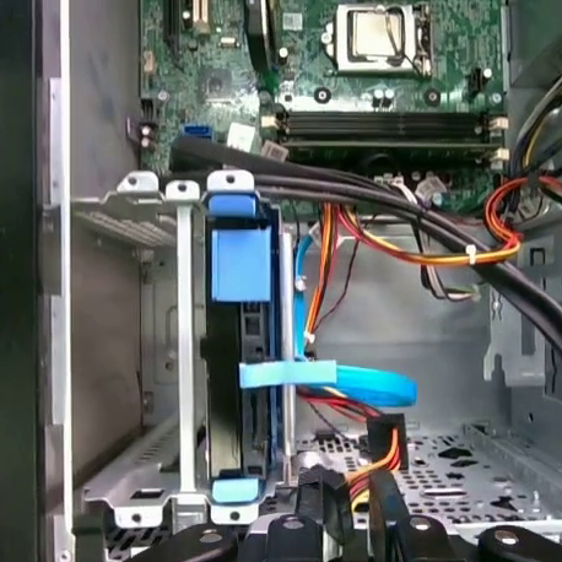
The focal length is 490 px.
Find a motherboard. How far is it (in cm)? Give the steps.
Position in the image: (366, 87)
Edges: (142, 106), (504, 106)
Size in pixels = 504 - 142 = 362 px
Actual size ~ 24.0 cm
Distance = focal length * actual size / size in pixels = 490 * 24.0 / 362 = 32.5 cm
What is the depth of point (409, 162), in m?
0.312
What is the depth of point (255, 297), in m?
0.180
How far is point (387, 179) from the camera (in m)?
0.302
